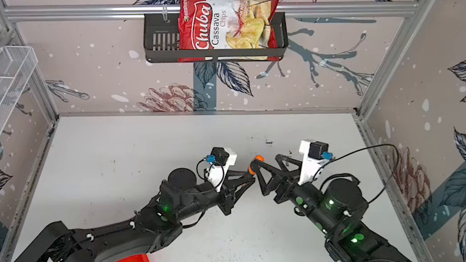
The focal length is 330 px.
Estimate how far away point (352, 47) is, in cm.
107.7
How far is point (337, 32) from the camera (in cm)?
103.3
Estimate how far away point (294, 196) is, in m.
0.671
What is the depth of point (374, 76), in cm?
115.0
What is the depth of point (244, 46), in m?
0.900
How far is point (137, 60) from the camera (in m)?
1.098
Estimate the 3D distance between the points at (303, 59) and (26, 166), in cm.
103.2
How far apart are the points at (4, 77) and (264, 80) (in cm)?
82.9
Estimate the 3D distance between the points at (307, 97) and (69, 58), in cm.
86.5
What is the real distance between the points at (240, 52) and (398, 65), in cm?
57.0
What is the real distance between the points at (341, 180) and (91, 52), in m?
0.857
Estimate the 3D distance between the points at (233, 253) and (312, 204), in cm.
32.5
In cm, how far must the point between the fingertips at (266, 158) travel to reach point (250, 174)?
5.2
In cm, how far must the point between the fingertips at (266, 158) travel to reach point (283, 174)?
9.9
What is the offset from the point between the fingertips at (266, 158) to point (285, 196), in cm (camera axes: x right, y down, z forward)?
2.3, 7.5, -7.1
